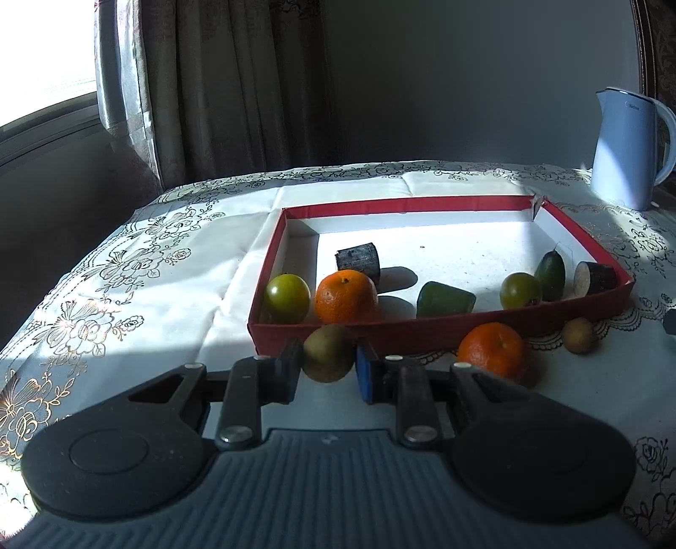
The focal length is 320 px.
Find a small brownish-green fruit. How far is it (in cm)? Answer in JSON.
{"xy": [328, 353], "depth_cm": 12.7}
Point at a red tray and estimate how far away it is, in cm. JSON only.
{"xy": [423, 334], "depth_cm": 18.1}
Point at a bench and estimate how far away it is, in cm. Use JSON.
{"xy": [169, 296], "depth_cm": 27.4}
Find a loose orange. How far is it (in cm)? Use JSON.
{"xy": [492, 351], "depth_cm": 15.2}
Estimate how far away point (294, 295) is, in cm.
21.4
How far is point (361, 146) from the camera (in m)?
1.260
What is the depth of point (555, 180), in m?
0.498
